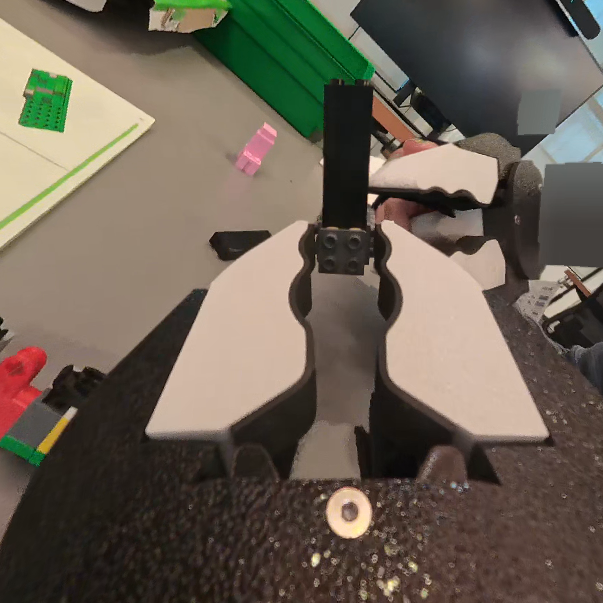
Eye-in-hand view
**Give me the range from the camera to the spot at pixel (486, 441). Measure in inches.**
roughly 2.5 inches

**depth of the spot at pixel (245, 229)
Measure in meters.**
roughly 0.255 meters

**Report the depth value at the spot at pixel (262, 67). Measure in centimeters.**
roughly 45.8 centimeters

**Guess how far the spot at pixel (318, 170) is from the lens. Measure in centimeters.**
roughly 44.5 centimeters

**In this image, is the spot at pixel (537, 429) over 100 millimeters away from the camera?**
no

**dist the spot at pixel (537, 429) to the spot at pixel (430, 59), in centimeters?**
roughly 293.7 centimeters

